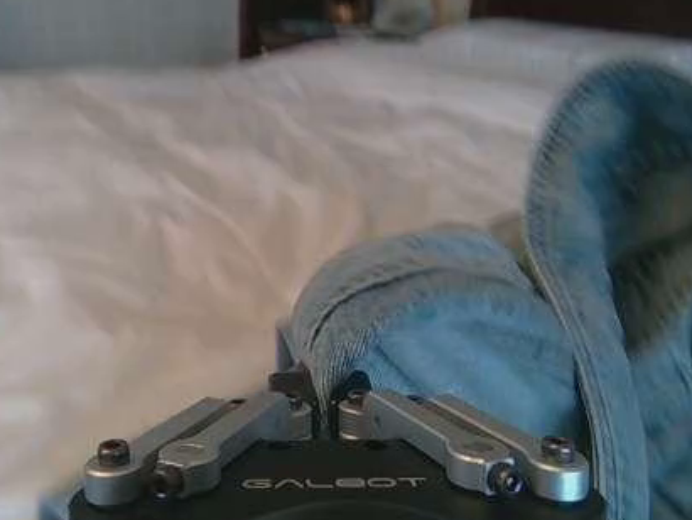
Relative to the camera, the surface at 490,37 sits at a depth of 1.9m.
Comparing how far the surface at 297,39 and the surface at 75,169 are from the camera, the nearer is the surface at 75,169.
The camera is separated from the surface at 243,49 by 3.8m.
Along the camera's viewing axis, the surface at 58,240 is 0.6m out.
The camera sees the surface at 100,110 at a depth of 1.1m.
The camera is separated from the surface at 410,103 by 1.3m.
